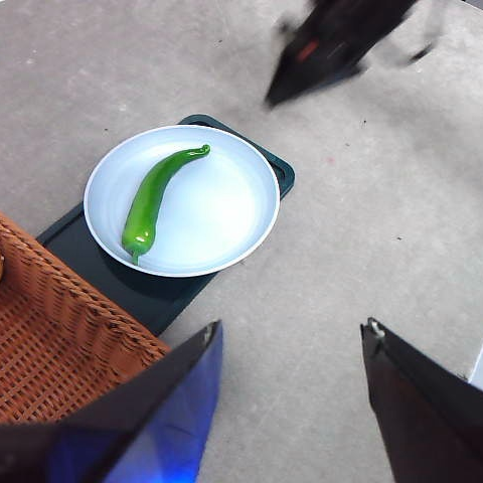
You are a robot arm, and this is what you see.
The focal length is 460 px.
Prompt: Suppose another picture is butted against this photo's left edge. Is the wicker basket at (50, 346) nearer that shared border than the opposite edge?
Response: yes

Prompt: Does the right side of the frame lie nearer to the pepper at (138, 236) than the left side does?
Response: no

